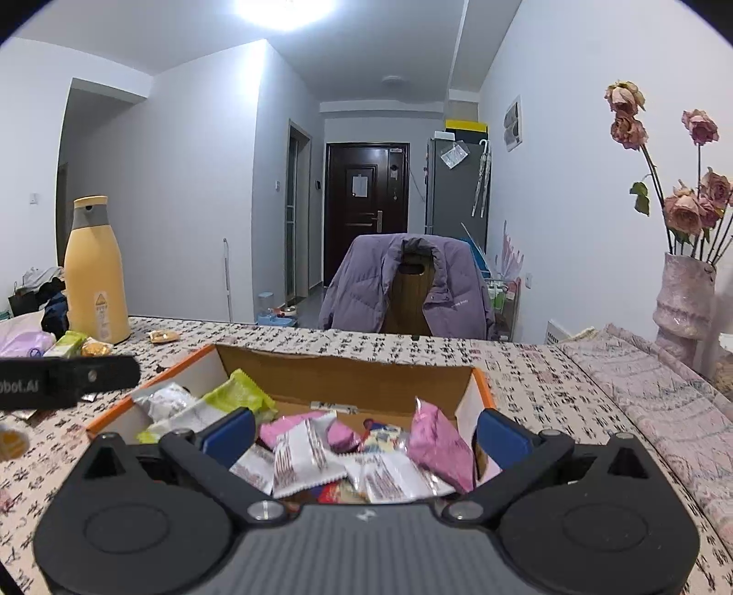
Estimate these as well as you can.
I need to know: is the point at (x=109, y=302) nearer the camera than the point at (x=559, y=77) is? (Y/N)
Y.
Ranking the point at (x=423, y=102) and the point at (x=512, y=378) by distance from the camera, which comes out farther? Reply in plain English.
The point at (x=423, y=102) is further.
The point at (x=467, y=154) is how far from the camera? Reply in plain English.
Maybe 2.620 m.
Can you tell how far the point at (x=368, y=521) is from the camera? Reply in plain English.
About 0.053 m.
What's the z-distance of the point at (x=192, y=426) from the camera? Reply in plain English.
About 0.243 m from the camera.
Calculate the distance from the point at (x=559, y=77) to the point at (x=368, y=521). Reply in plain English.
My estimate is 1.782 m.
